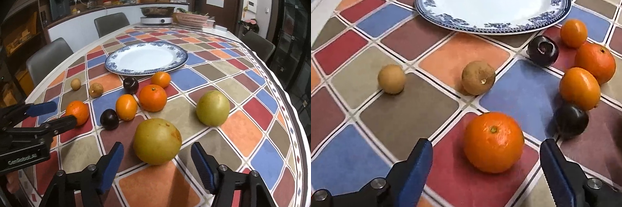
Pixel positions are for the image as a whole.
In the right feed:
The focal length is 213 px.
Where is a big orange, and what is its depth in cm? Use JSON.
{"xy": [494, 141], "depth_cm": 12.1}
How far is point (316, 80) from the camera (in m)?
0.192
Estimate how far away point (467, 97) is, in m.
0.179
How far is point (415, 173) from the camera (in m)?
0.088
